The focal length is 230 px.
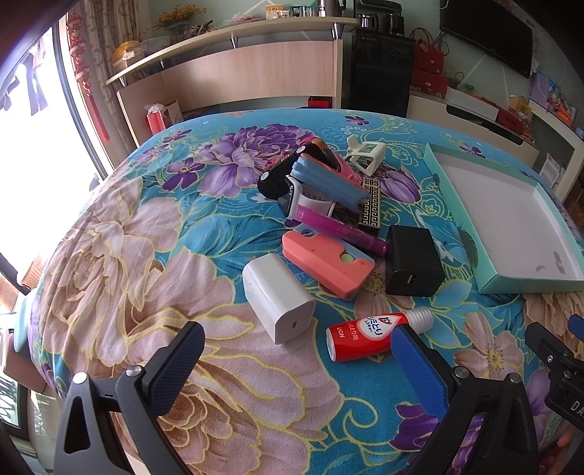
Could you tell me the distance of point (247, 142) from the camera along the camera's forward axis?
31.8 cm

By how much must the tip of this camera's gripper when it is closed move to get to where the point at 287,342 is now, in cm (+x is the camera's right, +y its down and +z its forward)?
(-0.6, 2.2, 1.2)

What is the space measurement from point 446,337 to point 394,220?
4.83 inches

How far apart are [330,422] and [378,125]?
435 mm

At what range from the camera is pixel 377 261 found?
17.9cm

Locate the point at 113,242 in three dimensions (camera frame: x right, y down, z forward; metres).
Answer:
(-0.220, -0.018, 0.204)

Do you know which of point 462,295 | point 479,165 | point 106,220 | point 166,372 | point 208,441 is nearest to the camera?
point 166,372

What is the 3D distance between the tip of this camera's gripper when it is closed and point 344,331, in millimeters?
31

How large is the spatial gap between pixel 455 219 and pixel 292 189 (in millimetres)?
179

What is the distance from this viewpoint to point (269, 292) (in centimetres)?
12.1

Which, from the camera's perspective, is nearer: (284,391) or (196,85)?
(284,391)

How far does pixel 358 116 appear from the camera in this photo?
360 millimetres

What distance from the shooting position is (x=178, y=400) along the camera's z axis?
0.12 m

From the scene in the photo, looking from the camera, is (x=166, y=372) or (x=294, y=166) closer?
(x=166, y=372)

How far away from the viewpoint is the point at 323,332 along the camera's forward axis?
5.77 inches

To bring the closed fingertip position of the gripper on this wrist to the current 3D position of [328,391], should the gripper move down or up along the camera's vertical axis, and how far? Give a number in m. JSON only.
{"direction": "down", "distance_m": 0.049}

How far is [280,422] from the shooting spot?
11.1 centimetres

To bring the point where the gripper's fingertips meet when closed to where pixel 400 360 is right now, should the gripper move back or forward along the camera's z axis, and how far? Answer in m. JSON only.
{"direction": "back", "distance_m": 0.038}

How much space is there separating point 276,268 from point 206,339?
76 millimetres

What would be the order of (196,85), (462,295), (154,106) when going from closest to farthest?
(462,295), (154,106), (196,85)

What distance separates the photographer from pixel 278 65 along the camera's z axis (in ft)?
3.28

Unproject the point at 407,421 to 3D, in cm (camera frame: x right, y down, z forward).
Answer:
(7.1, 10.4, 10.2)

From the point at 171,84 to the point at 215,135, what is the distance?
1.45 m

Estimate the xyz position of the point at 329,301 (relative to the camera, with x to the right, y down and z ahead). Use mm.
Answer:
(24, 32, 159)

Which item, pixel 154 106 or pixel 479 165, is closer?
pixel 479 165

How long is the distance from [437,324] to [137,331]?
9.53 inches

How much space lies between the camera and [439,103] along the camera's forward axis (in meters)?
0.90
